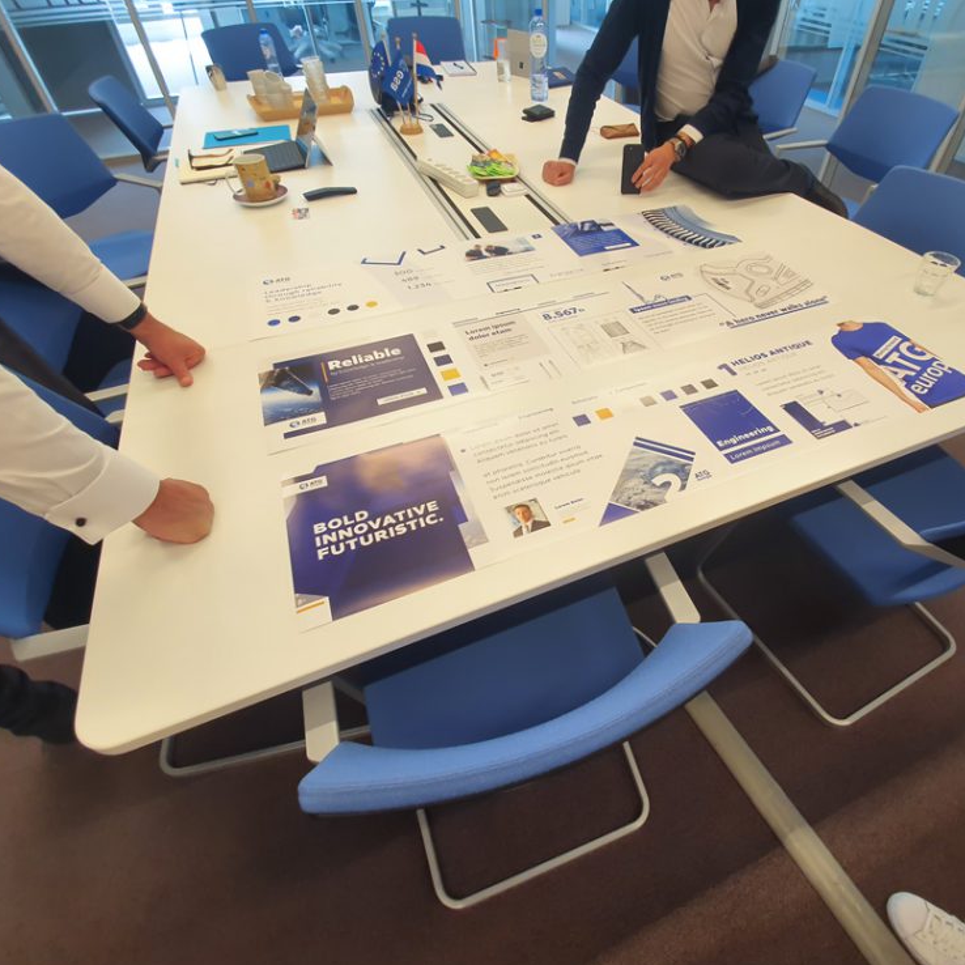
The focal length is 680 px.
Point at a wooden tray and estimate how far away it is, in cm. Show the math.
Location: (293, 110)
Opposite edges: (254, 110), (355, 100)
Apparent size = √((355 - 254)² + (110 - 100)²) = 101 px
Actual size ≈ 30.5 cm
Depth = focal length · actual size / apparent size = 680 · 30.5 / 101 = 205.3 cm
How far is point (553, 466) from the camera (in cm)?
92.6
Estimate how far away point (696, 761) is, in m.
1.27
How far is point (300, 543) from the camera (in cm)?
84.0
